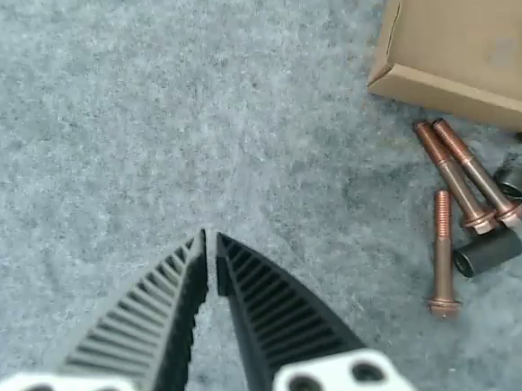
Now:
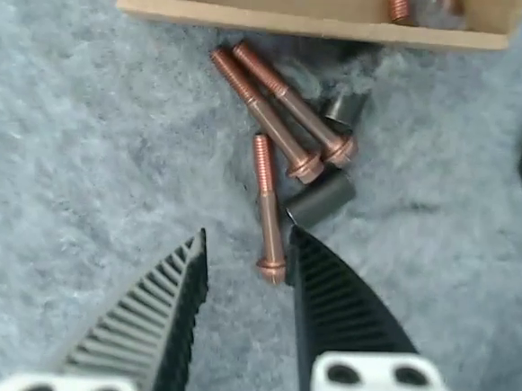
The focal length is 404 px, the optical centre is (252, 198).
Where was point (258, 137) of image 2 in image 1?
[441, 192]
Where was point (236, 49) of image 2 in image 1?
[437, 124]
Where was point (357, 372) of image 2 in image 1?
on the gripper
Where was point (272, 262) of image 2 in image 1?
[441, 299]
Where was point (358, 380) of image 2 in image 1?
on the gripper
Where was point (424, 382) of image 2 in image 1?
on the gripper
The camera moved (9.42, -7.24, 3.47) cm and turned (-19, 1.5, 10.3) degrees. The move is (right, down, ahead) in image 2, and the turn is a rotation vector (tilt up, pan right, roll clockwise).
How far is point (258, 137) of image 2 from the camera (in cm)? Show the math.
Same point in image 1: (441, 192)
Lens distortion: small
Without the rotation = (441, 192) rotated by (19, -1.5, -10.3) degrees = (425, 18)
Parallax in x = 425 − 258 = 167 px
Pixels from centre = 425 − 252 = 173 px
Depth = (focal length × move right − pixels from centre × move ahead) / parallax = (404 × 9.42 − 173 × 3.47) / 167 = (3805.68 − 600.31) / 167 = 3205.37 / 167 = 19.2 cm
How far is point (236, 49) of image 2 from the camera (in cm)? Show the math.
Same point in image 1: (437, 124)
Lens distortion: small
Without the rotation = (437, 124) rotated by (19, -1.5, -10.3) degrees = (418, -64)
Parallax in x = 418 − 236 = 182 px
Pixels from centre = 418 − 252 = 166 px
Depth = (focal length × move right − pixels from centre × move ahead) / parallax = (404 × 9.42 − 166 × 3.47) / 182 = (3805.68 − 576.02) / 182 = 3229.66 / 182 = 17.7 cm
